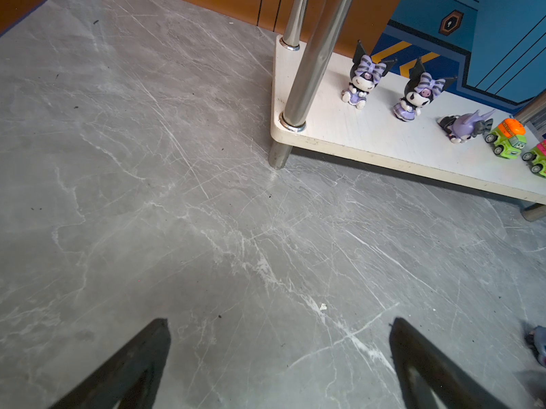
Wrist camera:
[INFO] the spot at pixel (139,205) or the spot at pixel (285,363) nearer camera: The spot at pixel (285,363)
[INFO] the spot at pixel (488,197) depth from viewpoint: 387 mm
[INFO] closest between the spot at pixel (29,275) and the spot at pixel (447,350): The spot at pixel (29,275)
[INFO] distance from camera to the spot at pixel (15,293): 174 mm
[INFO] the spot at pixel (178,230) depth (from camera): 225 mm
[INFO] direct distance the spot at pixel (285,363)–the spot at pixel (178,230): 147 mm
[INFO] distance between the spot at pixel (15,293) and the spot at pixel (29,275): 12 mm
